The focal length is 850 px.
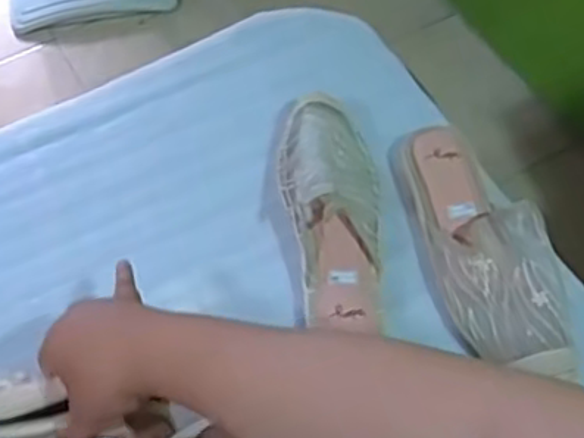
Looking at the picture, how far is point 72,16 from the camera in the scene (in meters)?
1.873

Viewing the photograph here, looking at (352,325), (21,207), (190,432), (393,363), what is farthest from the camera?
(21,207)

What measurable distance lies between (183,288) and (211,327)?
241 millimetres

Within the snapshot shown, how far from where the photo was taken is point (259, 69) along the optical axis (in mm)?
837

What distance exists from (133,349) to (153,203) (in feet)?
0.917

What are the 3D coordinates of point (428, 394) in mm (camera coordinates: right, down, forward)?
(65, 84, 413)

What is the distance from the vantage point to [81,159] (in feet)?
2.659

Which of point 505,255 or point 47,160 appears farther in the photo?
point 47,160

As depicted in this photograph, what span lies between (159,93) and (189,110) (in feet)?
0.129

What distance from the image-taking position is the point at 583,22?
157.9 cm

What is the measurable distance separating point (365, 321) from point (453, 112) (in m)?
1.287

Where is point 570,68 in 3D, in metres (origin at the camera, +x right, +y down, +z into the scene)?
(0.533, -0.290, 1.660)

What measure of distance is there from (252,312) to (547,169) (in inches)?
49.25

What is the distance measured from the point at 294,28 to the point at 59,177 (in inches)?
11.05

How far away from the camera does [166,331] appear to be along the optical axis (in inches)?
20.87

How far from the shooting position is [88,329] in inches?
22.71

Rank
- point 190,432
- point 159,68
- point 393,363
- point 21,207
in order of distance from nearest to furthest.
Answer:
1. point 393,363
2. point 190,432
3. point 21,207
4. point 159,68

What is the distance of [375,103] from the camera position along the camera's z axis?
32.76 inches

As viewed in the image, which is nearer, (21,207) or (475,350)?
(475,350)

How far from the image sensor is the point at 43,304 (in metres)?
0.744

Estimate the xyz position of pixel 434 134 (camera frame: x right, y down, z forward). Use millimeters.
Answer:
(132, -79, 795)

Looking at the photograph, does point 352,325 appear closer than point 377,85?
Yes

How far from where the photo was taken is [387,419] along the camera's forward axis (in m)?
0.420
